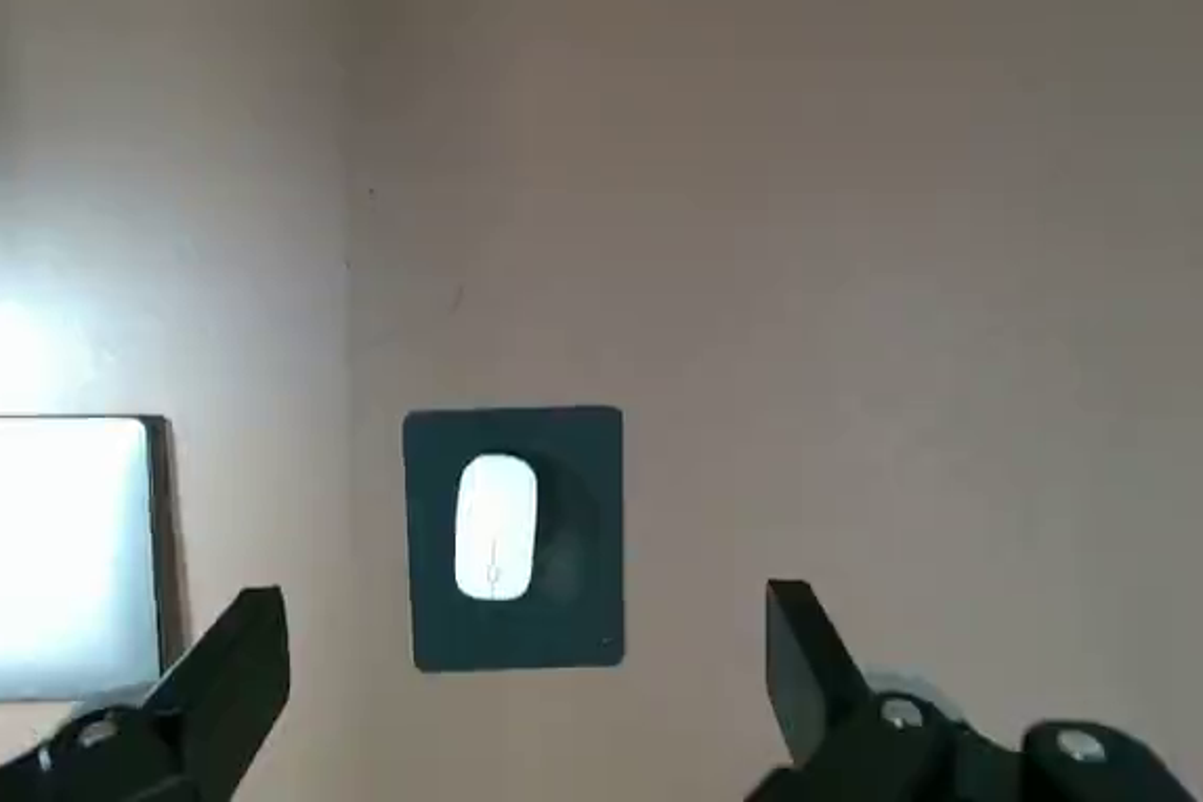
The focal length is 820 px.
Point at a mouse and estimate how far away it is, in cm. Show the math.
Pixel: (494, 523)
Edges: (493, 600), (498, 455)
Apparent span = √((498 - 493)² + (600 - 455)²) = 145 px
True span ≈ 11.0 cm
Depth = focal length · true span / apparent span = 820 · 11.0 / 145 = 62.2 cm
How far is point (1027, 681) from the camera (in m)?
0.642
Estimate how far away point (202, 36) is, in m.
0.571
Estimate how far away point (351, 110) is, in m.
0.580
